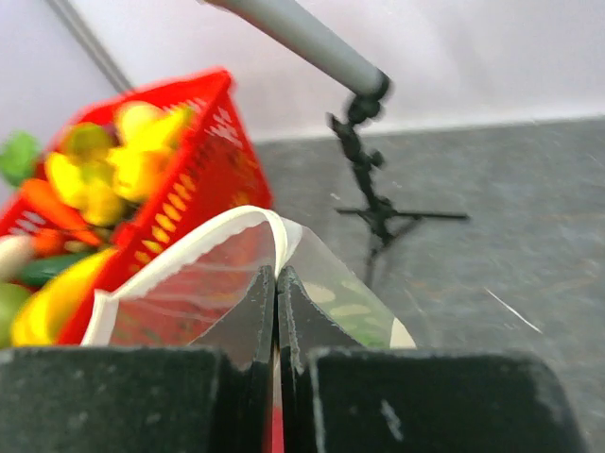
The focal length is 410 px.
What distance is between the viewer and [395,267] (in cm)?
53.4

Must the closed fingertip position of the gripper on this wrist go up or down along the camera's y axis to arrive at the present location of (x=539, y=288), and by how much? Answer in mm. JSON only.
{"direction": "down", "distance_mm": 50}

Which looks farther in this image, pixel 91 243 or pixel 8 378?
pixel 91 243

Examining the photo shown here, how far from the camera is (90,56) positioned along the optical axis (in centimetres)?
82.5

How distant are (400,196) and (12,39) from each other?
73.1 cm

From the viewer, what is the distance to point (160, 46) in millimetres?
781

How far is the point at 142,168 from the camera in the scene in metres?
0.475

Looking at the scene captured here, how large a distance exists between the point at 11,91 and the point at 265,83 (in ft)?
1.504

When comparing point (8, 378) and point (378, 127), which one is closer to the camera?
point (8, 378)

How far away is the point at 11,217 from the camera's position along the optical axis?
0.558 meters

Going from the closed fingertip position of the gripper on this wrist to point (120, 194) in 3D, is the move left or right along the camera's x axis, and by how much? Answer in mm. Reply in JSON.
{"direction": "left", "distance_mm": 209}

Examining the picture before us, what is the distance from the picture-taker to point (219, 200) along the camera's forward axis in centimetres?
53.5

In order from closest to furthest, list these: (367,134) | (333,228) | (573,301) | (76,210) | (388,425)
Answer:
(388,425) < (573,301) < (76,210) < (333,228) < (367,134)

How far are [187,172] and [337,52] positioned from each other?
0.713 ft

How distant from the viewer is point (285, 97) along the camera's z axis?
0.771m

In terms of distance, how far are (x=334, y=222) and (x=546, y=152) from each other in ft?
0.990

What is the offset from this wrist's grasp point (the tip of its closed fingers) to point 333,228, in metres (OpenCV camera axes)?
(0.055, -0.014, 0.468)

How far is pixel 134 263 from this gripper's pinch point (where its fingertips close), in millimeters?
288

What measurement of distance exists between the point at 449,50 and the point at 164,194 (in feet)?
1.484

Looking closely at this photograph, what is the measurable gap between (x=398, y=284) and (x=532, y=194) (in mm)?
206

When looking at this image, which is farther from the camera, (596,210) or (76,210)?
(76,210)

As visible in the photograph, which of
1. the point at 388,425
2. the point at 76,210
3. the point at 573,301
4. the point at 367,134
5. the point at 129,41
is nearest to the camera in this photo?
the point at 388,425

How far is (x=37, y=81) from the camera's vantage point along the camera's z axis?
74.2 centimetres

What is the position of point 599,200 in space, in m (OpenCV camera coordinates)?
(0.346, -0.030, 0.491)

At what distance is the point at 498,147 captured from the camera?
60.0 cm

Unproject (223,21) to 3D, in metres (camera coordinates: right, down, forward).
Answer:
(-0.135, -0.351, 0.690)

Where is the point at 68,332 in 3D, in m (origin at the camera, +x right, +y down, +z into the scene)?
(-0.192, 0.087, 0.323)
